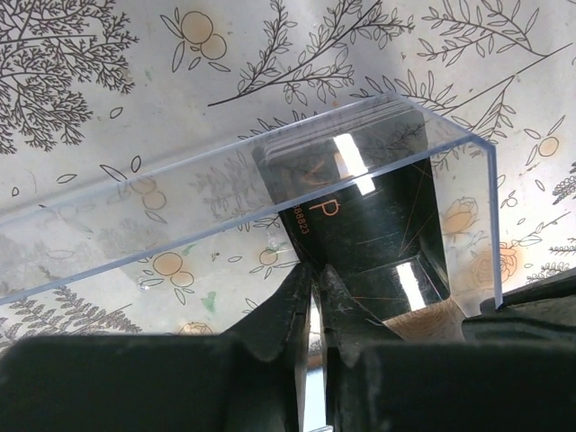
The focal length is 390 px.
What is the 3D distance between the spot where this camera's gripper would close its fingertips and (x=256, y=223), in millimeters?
33

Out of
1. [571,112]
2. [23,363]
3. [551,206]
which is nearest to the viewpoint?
[23,363]

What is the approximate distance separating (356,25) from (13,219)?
0.147 metres

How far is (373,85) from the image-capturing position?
142 mm

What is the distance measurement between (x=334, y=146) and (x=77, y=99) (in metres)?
0.089

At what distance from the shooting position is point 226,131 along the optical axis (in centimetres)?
14.6

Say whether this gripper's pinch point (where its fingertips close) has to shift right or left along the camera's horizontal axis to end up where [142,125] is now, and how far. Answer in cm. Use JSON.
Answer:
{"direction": "left", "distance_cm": 6.2}

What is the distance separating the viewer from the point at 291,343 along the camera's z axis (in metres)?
0.080

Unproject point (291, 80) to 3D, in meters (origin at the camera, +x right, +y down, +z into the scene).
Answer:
(0.001, -0.048, 0.139)

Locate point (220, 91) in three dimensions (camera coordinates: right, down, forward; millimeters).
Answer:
(-23, -44, 139)

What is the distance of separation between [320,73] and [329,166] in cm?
3.4

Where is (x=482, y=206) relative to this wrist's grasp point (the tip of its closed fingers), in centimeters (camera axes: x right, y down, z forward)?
(7.9, -2.5, 2.2)

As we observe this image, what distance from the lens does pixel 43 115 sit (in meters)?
0.139

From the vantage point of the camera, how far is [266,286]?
7.16 inches

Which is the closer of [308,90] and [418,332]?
[308,90]

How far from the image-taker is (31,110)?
0.138 meters

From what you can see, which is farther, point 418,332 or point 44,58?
point 418,332

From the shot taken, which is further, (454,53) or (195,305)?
(195,305)

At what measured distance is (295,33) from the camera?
0.132 metres

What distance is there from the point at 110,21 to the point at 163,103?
29 mm

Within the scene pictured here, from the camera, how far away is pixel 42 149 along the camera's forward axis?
0.475ft

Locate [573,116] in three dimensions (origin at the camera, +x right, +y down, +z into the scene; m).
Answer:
(0.121, -0.042, 0.153)

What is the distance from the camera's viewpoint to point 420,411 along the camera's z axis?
2.9cm

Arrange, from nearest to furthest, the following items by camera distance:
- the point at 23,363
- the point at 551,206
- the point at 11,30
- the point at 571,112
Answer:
the point at 23,363
the point at 11,30
the point at 571,112
the point at 551,206

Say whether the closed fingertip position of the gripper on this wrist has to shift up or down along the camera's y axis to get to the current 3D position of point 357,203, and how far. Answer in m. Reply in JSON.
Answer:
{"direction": "up", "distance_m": 0.025}

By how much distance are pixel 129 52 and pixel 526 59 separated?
5.65 inches

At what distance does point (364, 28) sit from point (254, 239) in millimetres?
93
